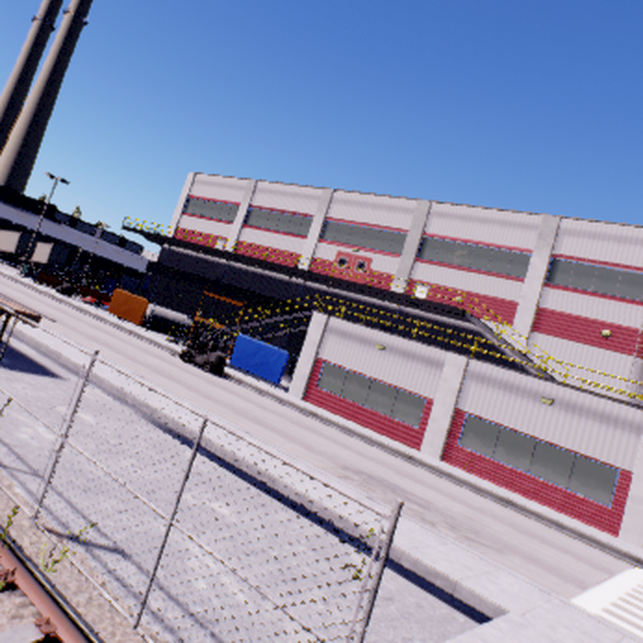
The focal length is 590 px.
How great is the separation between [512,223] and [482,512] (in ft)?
72.8

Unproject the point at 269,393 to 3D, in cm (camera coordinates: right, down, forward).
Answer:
(-291, 356, 3168)

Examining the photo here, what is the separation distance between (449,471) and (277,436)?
8.98m

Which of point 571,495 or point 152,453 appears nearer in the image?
point 152,453

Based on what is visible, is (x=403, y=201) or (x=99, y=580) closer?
(x=99, y=580)

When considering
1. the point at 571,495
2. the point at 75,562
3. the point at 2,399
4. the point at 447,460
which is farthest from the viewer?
the point at 447,460

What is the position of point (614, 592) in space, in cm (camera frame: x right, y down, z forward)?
(695, 644, 1755)

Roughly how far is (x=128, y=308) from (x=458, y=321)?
75.1 ft

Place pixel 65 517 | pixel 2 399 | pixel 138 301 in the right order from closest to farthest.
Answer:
pixel 65 517, pixel 2 399, pixel 138 301

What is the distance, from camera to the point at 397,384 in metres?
32.1

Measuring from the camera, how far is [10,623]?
5111 millimetres

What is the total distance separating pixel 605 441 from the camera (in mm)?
27376

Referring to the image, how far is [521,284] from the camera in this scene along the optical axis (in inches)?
1502

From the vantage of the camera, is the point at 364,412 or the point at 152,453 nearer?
the point at 152,453

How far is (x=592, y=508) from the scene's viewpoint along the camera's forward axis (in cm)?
2722

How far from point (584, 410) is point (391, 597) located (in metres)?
19.4

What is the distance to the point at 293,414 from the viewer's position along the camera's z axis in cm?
2872

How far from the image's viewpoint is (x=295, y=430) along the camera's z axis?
23801 mm

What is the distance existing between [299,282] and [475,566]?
33.9 meters

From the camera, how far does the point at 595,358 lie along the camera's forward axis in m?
35.6

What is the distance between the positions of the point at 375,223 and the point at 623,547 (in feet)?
83.4

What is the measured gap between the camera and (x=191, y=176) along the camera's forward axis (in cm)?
5472

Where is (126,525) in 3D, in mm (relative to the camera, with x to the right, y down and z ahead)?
(-2780, 2812, 8510)
